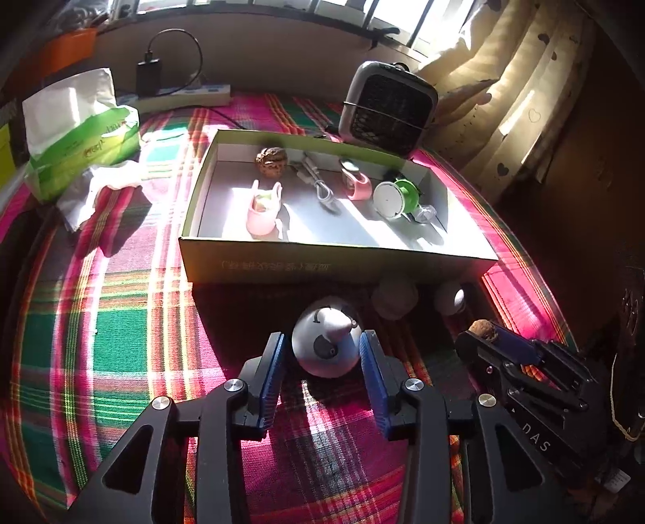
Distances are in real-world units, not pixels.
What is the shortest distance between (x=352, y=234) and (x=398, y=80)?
0.726 ft

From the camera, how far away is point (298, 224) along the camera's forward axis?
7.16 inches

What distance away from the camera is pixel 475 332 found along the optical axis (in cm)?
14.7

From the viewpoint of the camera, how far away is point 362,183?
210mm

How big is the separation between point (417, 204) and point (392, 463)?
21.4 cm

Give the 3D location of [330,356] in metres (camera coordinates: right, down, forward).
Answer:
(0.004, 0.037, 0.108)

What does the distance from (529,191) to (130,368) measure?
1144 millimetres

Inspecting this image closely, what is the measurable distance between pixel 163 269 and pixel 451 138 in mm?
834

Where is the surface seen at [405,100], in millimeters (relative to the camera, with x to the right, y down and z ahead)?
(105, -219, 245)

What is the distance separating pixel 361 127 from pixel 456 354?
0.920 ft

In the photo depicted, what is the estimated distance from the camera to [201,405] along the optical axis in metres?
0.069

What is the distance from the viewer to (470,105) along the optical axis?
44.3 cm

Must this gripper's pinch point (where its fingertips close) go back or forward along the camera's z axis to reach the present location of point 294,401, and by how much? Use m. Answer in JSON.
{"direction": "back", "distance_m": 0.020}

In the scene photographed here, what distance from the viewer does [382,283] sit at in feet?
0.498

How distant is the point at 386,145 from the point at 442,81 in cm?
40.9

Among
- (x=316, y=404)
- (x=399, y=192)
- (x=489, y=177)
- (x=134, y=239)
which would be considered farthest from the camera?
(x=489, y=177)

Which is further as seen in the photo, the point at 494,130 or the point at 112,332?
the point at 494,130

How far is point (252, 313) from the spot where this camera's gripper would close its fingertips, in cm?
4.1

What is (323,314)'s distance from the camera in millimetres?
114

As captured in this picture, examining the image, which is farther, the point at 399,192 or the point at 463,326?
the point at 399,192

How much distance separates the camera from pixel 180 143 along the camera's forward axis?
0.215 m

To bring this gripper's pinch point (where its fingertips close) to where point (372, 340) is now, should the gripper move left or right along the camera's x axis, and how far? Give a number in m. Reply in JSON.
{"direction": "right", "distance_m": 0.022}

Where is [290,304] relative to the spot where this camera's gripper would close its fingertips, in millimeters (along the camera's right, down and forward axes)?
(-18, -18, 12)

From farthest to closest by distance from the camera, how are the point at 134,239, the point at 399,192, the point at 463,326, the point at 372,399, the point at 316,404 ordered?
1. the point at 399,192
2. the point at 463,326
3. the point at 134,239
4. the point at 316,404
5. the point at 372,399

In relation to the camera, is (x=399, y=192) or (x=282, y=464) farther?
(x=399, y=192)

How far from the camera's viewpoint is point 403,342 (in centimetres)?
14.8

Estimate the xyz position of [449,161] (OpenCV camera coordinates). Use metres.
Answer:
(0.406, -0.360, 0.658)
